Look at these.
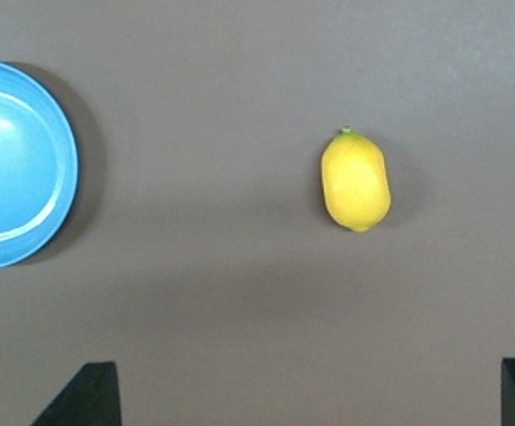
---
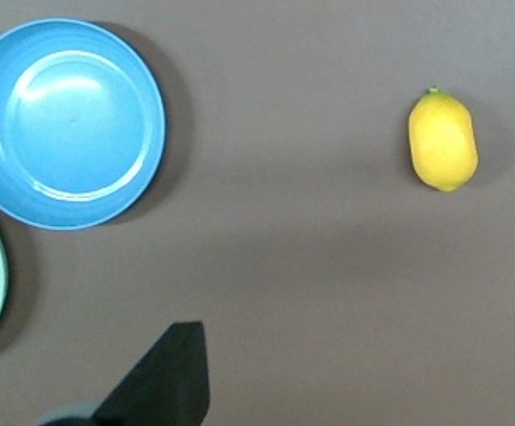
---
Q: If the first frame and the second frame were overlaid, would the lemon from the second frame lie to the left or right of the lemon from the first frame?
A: right
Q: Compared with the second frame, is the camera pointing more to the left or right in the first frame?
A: right
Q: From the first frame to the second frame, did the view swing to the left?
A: yes
